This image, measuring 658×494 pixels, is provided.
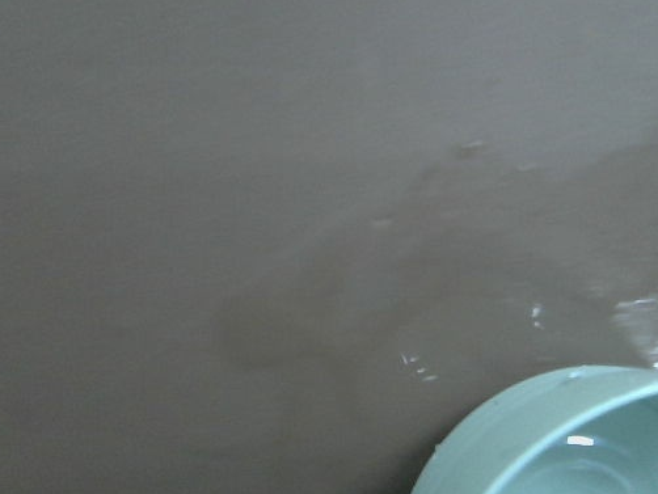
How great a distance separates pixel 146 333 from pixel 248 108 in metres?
0.062

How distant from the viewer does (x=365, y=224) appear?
15.9 cm

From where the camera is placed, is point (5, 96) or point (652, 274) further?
point (652, 274)

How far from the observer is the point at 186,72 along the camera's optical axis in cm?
14.9

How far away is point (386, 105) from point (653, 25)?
0.255 feet

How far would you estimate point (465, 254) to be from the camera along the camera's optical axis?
0.163 metres

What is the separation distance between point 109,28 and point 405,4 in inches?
2.84

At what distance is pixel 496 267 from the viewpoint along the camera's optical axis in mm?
165

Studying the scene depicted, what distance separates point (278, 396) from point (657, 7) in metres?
0.146

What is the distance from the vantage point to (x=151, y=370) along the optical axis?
0.514 ft

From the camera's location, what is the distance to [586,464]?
17.0 centimetres

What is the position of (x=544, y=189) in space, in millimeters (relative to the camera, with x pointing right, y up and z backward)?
(59, 16, -164)

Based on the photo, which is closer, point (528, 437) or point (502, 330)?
point (528, 437)

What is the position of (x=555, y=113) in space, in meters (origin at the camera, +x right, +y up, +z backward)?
(0.061, 0.036, -0.162)

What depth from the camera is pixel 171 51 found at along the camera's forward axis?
5.84 inches

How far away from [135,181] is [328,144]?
0.158 feet

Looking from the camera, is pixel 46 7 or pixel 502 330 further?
pixel 502 330

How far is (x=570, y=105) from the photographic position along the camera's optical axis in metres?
0.162

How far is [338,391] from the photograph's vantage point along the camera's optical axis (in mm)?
163

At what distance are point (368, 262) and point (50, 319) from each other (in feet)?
0.263

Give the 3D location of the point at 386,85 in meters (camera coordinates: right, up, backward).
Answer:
(0.015, 0.041, -0.155)
